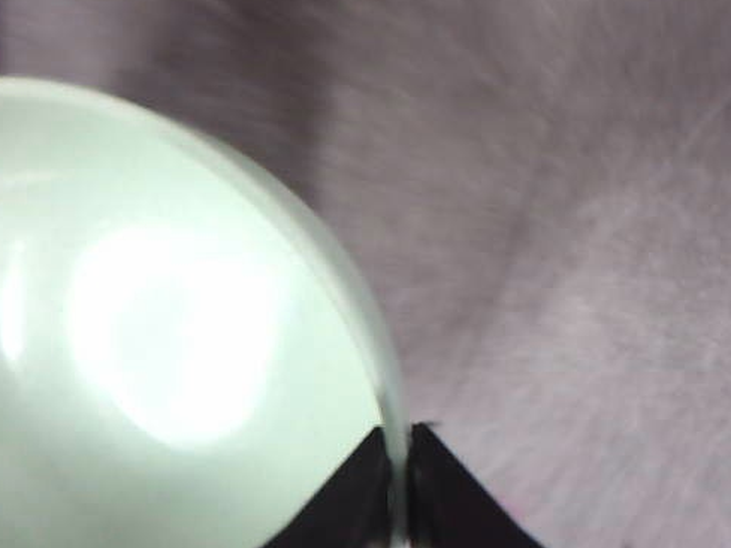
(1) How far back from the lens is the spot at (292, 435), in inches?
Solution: The depth is 6.2 inches.
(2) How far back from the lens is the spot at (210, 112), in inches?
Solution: The depth is 7.8 inches.
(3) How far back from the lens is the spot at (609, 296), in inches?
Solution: The depth is 7.3 inches.
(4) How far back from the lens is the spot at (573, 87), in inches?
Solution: The depth is 6.9 inches.
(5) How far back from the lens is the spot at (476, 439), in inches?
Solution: The depth is 8.0 inches.
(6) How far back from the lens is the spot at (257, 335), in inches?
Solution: The depth is 6.3 inches.
